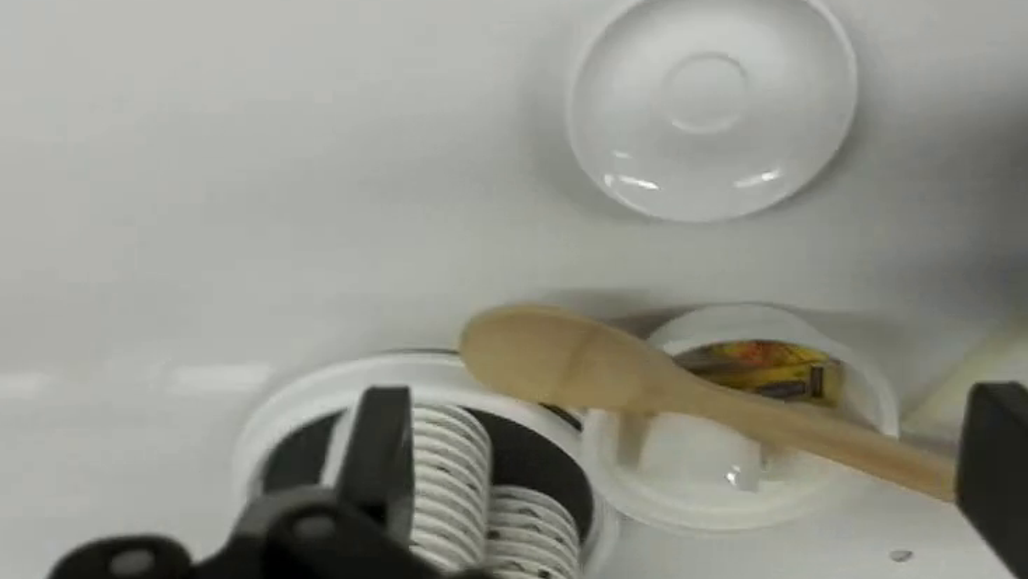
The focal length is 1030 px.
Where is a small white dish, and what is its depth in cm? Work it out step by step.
Position in the image: (713, 90)
Opposite edges: (567, 99), (856, 99)
Size in pixels = 856 - 567 = 289 px
Physical size ≈ 12.0 cm
Depth = focal length * physical size / size in pixels = 1030 * 12.0 / 289 = 42.8 cm
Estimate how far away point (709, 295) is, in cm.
51.8
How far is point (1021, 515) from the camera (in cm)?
14.1
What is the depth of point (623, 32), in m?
0.425
